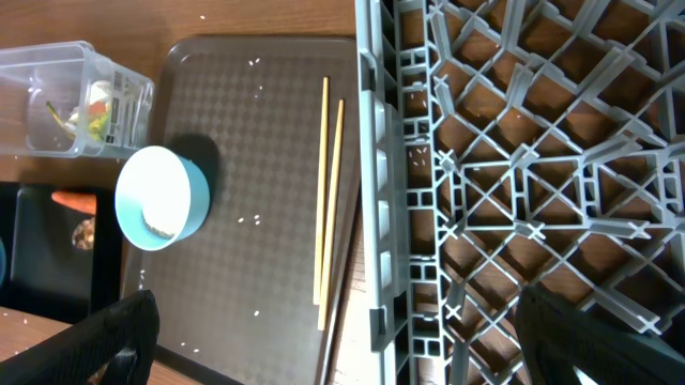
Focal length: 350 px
For this photo, is point (157, 305) or point (76, 16) closer to the camera?
A. point (157, 305)
B. point (76, 16)
A
For this photo, is point (608, 80) or point (365, 316) closer to the camera?
A. point (365, 316)
B. point (608, 80)
B
For this photo, is point (596, 226) or point (347, 312) closer to the camera?
A. point (596, 226)
B. point (347, 312)
A
Tell me the distance from the viewpoint to point (162, 68).
A. 46 cm
B. 180 cm
C. 23 cm
D. 91 cm
A
